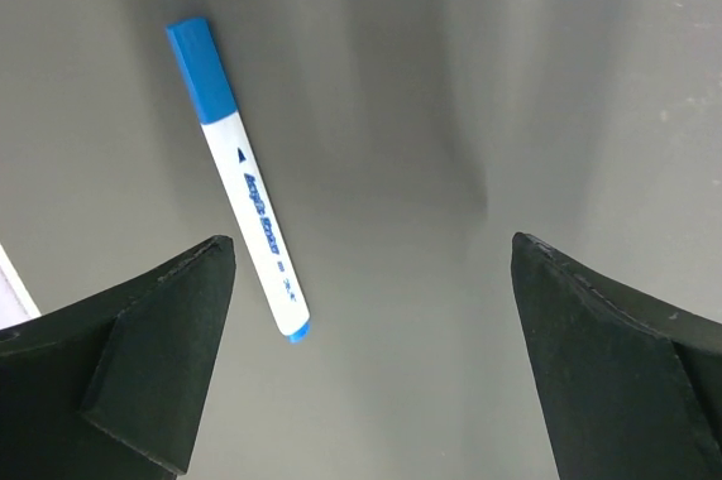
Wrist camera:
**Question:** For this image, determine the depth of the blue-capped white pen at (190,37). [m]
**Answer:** About 0.143m

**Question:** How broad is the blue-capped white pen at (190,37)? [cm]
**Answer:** About 1.2cm

